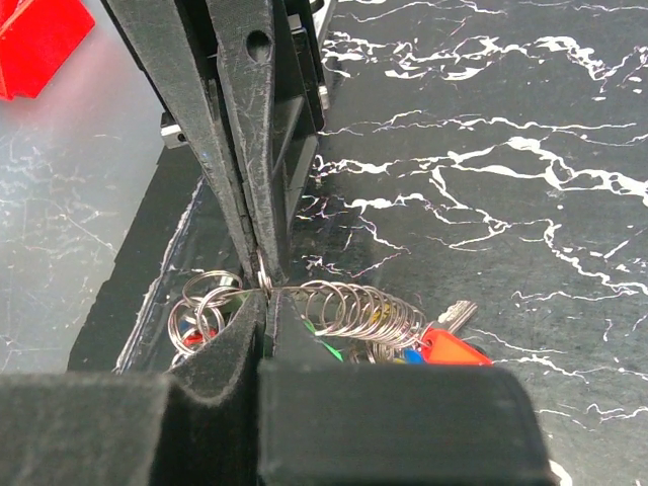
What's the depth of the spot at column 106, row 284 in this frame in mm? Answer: 357
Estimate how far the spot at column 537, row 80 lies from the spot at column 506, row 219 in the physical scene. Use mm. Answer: 129
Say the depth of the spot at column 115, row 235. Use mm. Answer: 382
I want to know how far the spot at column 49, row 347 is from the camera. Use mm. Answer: 340
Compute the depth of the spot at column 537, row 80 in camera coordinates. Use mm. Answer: 353
